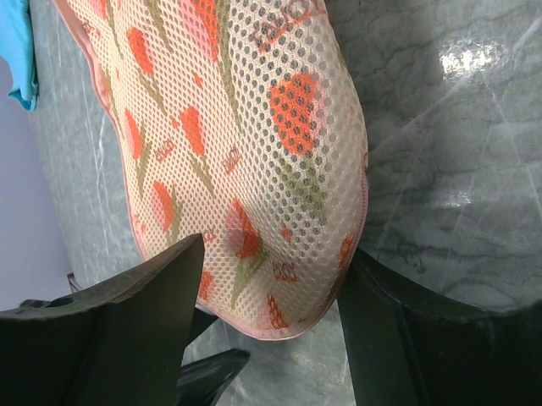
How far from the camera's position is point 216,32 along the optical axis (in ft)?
0.368

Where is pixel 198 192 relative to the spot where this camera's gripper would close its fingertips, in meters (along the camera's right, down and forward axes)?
(-0.033, -0.023, 0.011)

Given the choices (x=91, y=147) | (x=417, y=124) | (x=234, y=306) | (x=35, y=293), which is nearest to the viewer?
(x=417, y=124)

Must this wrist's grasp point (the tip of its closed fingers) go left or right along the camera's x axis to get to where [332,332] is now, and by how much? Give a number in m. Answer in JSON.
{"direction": "right", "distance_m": 0.033}

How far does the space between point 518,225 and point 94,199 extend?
45.5 centimetres

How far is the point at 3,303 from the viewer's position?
0.654 metres

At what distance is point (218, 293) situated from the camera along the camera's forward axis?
0.164 meters

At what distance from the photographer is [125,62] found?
0.544 ft

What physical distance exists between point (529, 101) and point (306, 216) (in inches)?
2.79

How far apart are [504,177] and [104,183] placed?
1.279ft

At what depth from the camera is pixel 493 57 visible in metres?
0.094

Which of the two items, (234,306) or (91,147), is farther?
(91,147)

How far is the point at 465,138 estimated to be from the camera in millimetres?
105

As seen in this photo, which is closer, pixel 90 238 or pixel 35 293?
pixel 90 238

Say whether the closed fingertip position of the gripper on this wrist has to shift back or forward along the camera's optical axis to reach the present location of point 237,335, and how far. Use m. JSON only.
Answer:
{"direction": "forward", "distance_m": 0.093}

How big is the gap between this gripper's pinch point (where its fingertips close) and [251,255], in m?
0.010

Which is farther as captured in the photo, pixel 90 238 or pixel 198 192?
pixel 90 238

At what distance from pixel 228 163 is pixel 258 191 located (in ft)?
0.078

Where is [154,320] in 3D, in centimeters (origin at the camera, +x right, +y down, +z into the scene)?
(-3.5, 3.4, 9.3)

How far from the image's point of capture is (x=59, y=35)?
372 mm

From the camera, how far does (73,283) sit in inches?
28.34

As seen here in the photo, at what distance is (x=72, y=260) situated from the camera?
2.145 ft

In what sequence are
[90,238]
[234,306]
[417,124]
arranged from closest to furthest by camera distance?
[417,124], [234,306], [90,238]

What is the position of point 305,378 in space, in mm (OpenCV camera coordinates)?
(16, 105, 195)

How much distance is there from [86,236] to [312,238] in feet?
1.684

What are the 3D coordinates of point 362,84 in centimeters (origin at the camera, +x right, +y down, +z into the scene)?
(3.2, -4.4, 12.5)

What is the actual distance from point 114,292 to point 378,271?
0.073 meters
